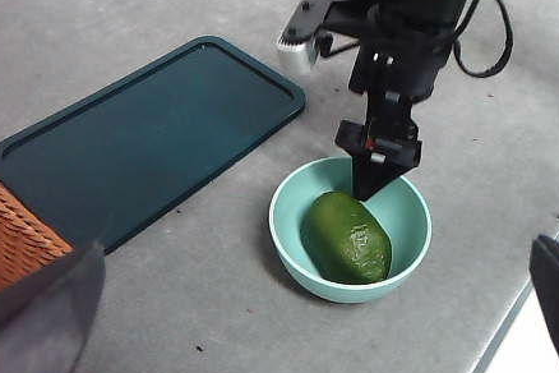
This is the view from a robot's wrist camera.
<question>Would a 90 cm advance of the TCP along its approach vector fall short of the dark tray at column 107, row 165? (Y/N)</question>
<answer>N</answer>
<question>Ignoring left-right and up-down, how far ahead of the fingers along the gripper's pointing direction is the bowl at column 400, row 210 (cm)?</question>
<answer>I'd say 30.9 cm.</answer>
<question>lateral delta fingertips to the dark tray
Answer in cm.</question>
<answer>Estimate: 19.3 cm left.</answer>
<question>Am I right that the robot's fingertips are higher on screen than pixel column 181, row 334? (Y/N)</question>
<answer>Y.</answer>
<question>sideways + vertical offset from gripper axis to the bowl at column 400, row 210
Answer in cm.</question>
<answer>It's 6.4 cm right and 16.6 cm down.</answer>
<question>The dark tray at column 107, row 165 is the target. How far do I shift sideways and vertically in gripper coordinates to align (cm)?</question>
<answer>You'd move 19.3 cm left and 15.5 cm down.</answer>
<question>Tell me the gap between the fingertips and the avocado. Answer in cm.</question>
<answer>It measures 32.5 cm.</answer>
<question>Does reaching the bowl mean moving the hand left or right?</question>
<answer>Hmm, right.</answer>
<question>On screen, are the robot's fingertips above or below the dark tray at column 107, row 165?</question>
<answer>The robot's fingertips appear below the dark tray at column 107, row 165 in the picture.</answer>
